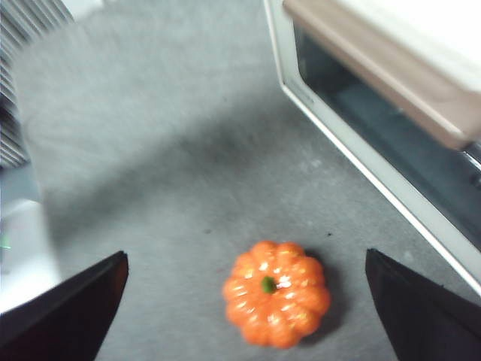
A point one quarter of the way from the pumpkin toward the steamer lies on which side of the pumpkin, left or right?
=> Right
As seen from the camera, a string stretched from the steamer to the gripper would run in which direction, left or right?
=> Left
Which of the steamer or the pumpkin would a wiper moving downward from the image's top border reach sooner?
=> The steamer
